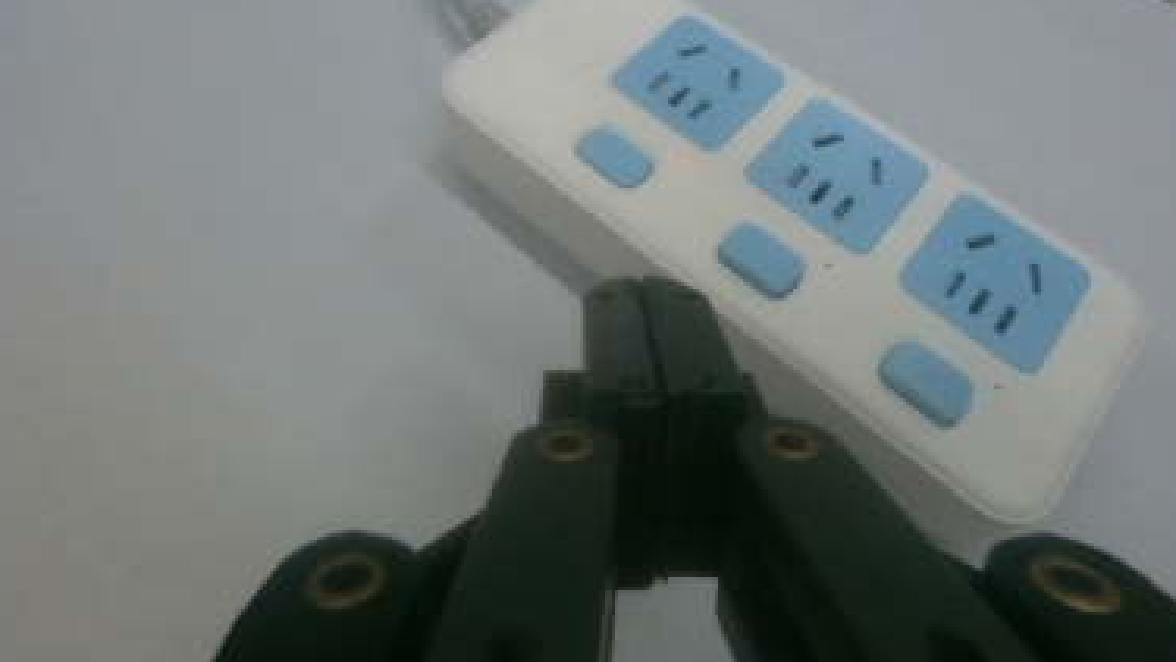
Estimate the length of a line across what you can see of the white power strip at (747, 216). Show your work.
Physical size: about 16.2 cm
Opposite edges: (485, 42), (1083, 441)
Size in the image = sqrt((1083 - 485)^2 + (441 - 42)^2) = 719 px
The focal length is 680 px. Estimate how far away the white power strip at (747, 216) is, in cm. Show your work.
Distance from the camera = focal length * physical size / size in the image = 680 * 16.2 / 719 = 15.3 cm
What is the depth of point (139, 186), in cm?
18.6
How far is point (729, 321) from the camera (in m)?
0.146
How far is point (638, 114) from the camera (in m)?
0.167
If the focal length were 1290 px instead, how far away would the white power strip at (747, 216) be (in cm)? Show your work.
Distance from the camera = focal length * physical size / size in the image = 1290 * 16.2 / 719 = 29.1 cm
